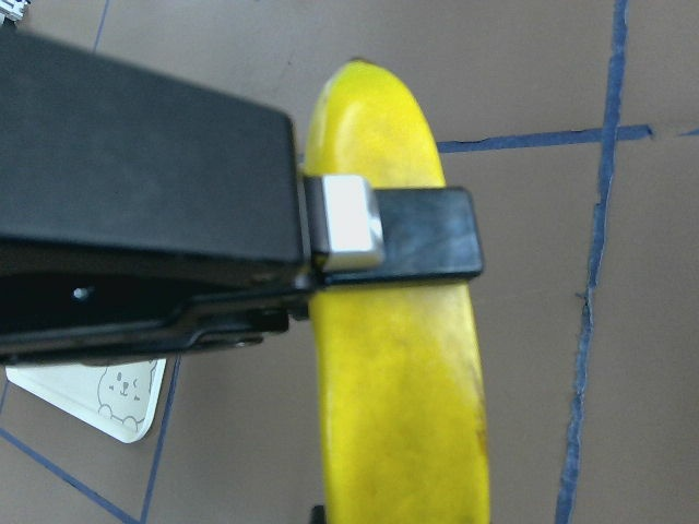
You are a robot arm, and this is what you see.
In terms of distance to the camera, between the spot at <20, 211> and the spot at <421, 456> the larger belongs to the spot at <421, 456>.
The depth of the spot at <449, 224> is 11 centimeters.
Along the camera's viewing axis, the spot at <262, 366> is 47 centimeters out.
The actual distance between the spot at <660, 395> and the spot at <449, 224> is close to 26 centimeters.
